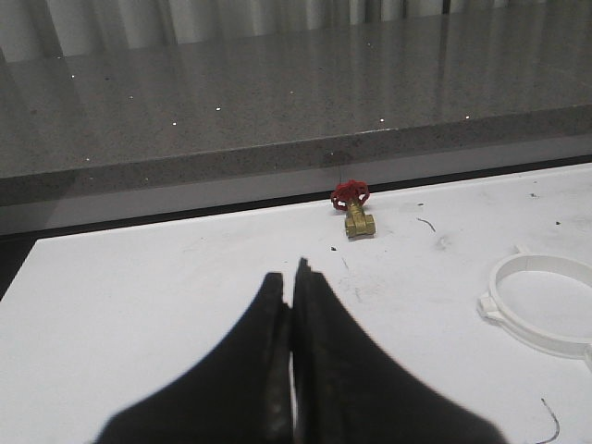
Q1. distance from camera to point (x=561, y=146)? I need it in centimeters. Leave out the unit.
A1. 64.7

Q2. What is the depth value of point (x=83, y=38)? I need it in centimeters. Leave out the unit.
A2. 109.6

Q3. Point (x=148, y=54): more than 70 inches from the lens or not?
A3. No.

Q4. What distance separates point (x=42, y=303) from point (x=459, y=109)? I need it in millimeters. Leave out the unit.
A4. 574

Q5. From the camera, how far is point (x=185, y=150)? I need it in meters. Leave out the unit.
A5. 0.595

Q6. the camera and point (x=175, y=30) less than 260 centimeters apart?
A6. Yes.

